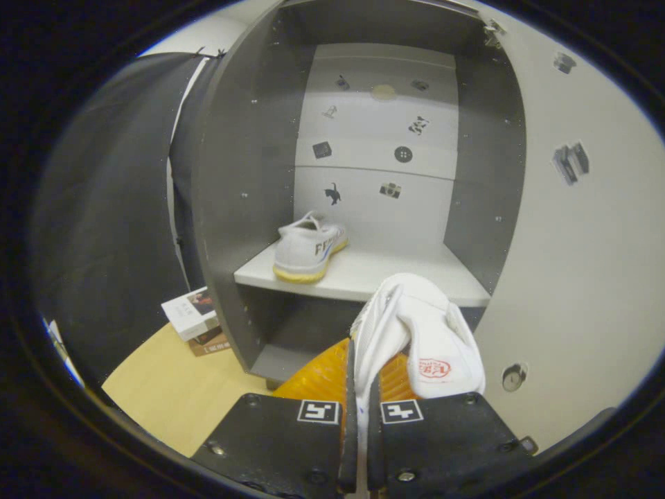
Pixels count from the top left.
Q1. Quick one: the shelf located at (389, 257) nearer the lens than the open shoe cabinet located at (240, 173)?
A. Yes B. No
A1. B. No

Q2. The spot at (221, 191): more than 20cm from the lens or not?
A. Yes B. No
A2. A. Yes

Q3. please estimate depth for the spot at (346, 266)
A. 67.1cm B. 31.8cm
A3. B. 31.8cm

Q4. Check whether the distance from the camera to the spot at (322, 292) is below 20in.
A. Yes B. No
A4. A. Yes

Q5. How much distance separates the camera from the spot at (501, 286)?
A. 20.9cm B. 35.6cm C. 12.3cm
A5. A. 20.9cm

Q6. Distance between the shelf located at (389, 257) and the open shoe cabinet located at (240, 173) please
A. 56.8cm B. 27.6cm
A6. B. 27.6cm

